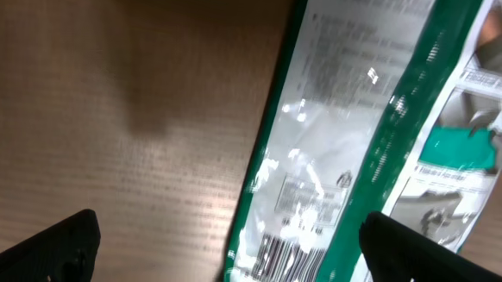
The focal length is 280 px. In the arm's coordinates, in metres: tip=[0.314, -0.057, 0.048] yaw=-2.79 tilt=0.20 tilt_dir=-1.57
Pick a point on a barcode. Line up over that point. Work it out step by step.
Barcode: at (284, 265)
Where the gripper would land: (218, 160)
Offset right in the image ≈ 0.038 m
Offset up in the image ≈ -0.062 m
Image right, in the arm's axes = (cos(yaw), sin(yaw)) = (cos(-2.79), sin(-2.79)) = (-0.939, -0.344)
Image up, in the arm's axes = (-sin(yaw), cos(yaw)) = (0.344, -0.939)
Move = offset right · image right + offset up · image up = 0.038 · (-0.939, -0.344) + (-0.062) · (0.344, -0.939) = (-0.057, 0.045) m
Target = tip + move = (0.314, -0.057) + (-0.057, 0.045) = (0.257, -0.012) m
Length of the move = √((-0.057)² + 0.045²) = 0.073 m
Lined up to begin with (within 0.02 m)? 0.073 ≥ 0.02, so no
